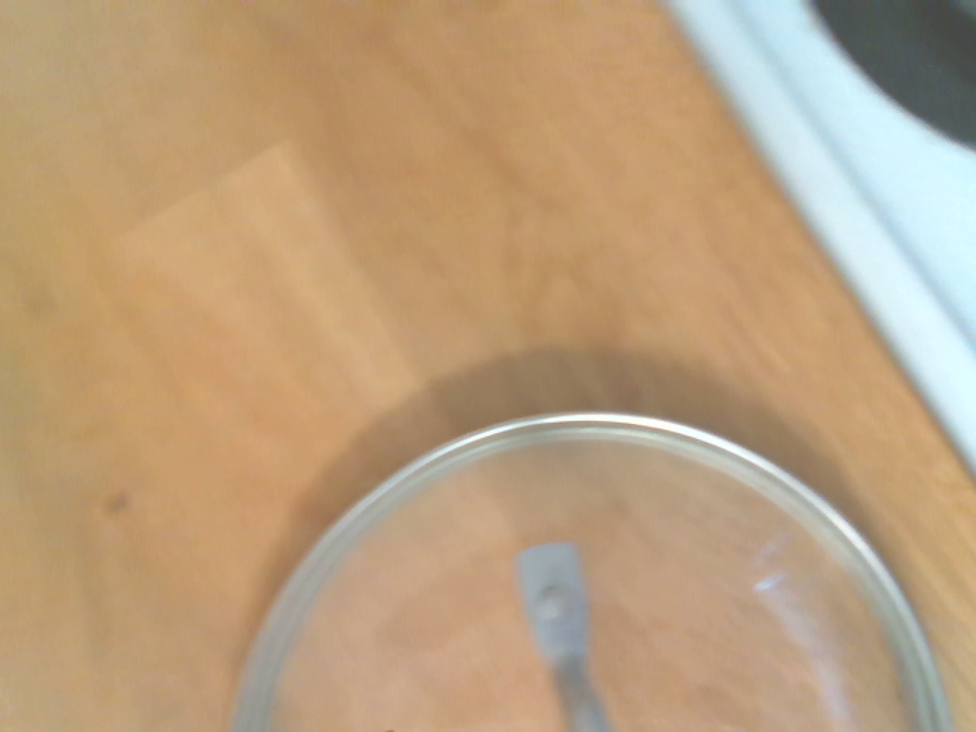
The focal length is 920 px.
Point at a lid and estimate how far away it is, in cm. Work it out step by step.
Position in the image: (598, 572)
Edges: (296, 573), (886, 573)
Size in pixels = 886 − 296 = 590 px
Actual size ≈ 13.4 cm
Distance from the camera = focal length × actual size / size in pixels = 920 × 13.4 / 590 = 20.9 cm
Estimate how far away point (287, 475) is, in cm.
22.3
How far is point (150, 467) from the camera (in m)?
0.224
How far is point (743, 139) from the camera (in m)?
0.233
